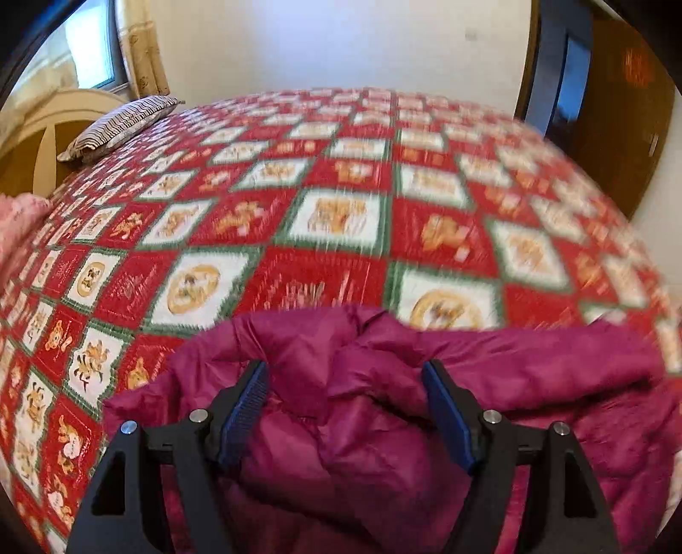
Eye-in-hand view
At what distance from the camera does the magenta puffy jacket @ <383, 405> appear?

About 11.1 centimetres

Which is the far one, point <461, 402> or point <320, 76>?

Point <320, 76>

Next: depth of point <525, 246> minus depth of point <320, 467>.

About 13.2 centimetres

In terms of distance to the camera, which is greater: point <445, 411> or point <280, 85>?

Point <280, 85>

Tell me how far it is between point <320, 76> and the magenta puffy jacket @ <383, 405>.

About 195.1 centimetres

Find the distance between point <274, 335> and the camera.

About 13.1 centimetres

